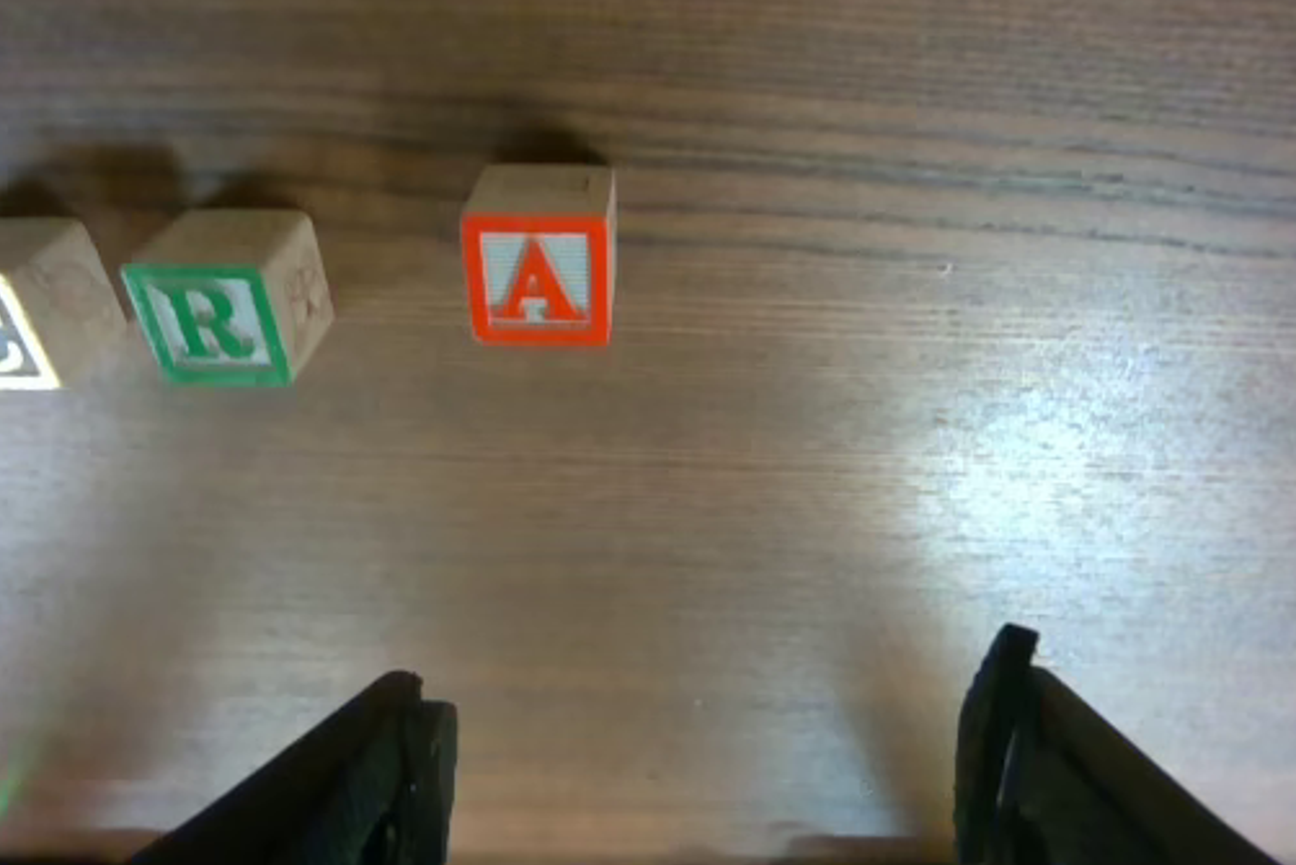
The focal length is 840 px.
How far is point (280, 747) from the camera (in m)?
0.328
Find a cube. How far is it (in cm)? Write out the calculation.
Pixel: (236, 313)
Opposite edges: (229, 210), (229, 383)
Size in pixels = 383 - 210 = 173 px
Real size: about 4.0 cm
Distance from the camera = focal length * real size / size in pixels = 840 * 4.0 / 173 = 19.4 cm
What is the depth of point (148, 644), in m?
0.292
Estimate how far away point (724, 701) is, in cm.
30.9
